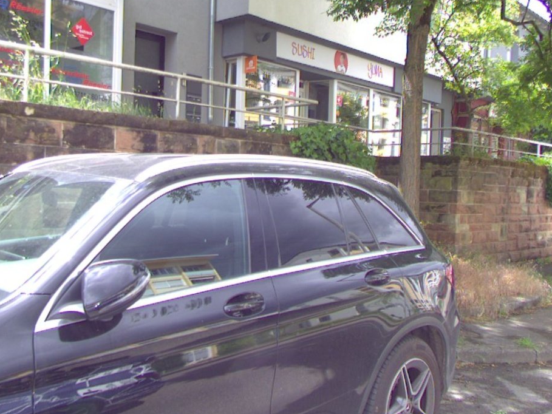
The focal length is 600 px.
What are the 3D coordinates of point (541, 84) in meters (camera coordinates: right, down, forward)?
(4.55, -2.08, 11.36)

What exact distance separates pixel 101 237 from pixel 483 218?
8.28 m

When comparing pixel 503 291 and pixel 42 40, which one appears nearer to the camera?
pixel 42 40

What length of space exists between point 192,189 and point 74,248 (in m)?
1.20

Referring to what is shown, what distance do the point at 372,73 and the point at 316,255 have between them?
40.9ft

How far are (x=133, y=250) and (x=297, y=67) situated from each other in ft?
34.2

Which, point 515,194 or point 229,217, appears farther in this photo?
point 515,194

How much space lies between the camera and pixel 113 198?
2.25 meters

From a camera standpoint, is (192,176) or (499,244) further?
(499,244)

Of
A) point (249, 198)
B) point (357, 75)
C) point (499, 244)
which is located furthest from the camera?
point (357, 75)

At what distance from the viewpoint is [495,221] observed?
1101 centimetres

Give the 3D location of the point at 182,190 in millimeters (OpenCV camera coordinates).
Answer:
(-380, -65, 2381)

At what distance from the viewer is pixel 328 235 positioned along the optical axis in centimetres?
322

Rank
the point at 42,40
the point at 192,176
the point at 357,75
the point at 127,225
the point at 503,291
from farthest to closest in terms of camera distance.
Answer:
the point at 357,75 → the point at 503,291 → the point at 42,40 → the point at 192,176 → the point at 127,225

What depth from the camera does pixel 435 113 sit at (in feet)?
66.4

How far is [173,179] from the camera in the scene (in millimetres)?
2315

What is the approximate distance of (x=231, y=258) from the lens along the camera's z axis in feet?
13.3

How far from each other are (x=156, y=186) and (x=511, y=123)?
10763 millimetres

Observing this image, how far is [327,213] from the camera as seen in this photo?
10.6 ft

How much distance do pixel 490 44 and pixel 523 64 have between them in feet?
5.97

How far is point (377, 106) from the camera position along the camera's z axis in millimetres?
16998

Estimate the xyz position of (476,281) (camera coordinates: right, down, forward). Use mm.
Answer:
(2172, 796, 7132)

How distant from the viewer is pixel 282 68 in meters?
13.7
